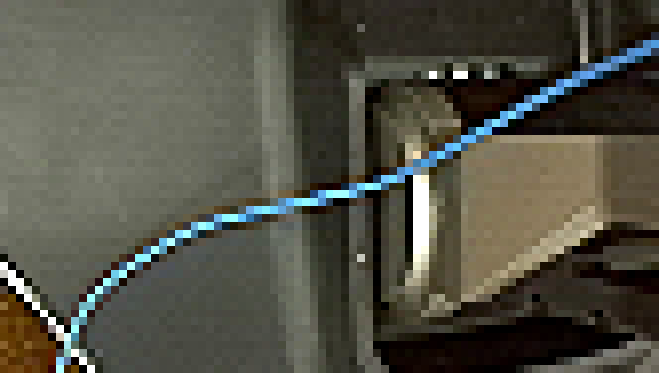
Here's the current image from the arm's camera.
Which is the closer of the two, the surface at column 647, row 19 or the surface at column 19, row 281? surface at column 19, row 281
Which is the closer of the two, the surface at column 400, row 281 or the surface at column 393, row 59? surface at column 400, row 281
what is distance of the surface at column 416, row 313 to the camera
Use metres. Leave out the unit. 0.35
